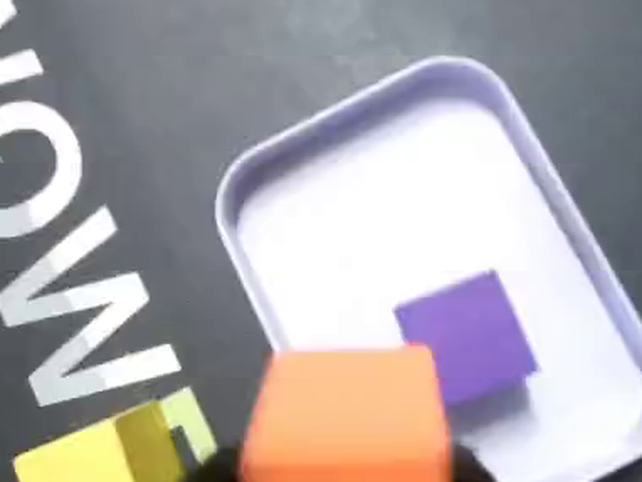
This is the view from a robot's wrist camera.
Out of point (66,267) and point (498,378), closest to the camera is point (498,378).
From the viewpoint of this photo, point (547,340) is 16.0 cm away.
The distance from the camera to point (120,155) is 17.8 cm.
